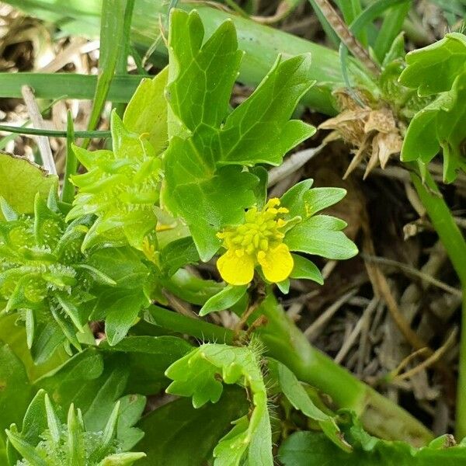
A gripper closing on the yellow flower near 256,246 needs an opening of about 1.0 cm.
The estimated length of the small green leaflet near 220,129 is 3.0 cm.
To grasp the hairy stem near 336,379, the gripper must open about 0.4 cm.
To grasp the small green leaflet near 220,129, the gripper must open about 1.8 cm.
